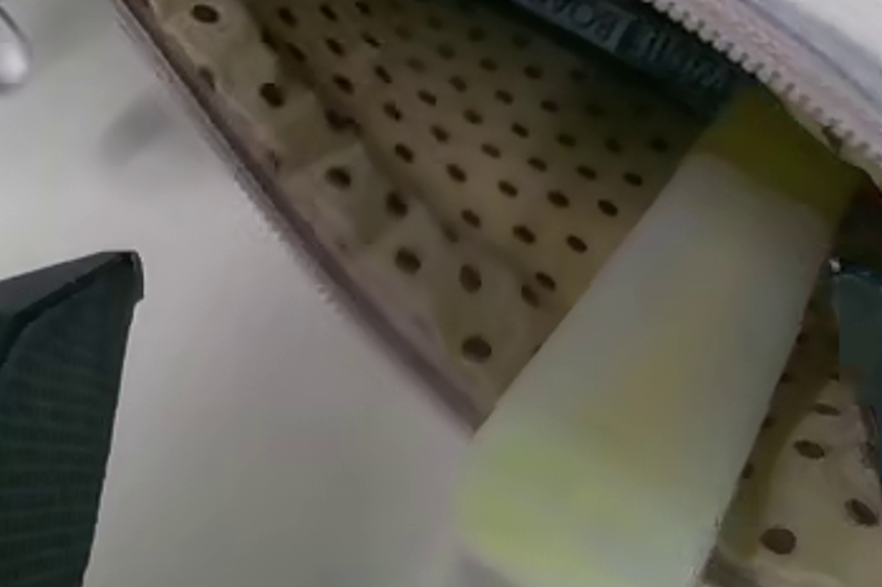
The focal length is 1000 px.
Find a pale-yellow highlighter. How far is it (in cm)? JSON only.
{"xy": [648, 353], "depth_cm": 10.6}
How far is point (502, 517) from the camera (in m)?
0.100
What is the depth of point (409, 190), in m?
0.133
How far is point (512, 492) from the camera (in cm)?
10.0
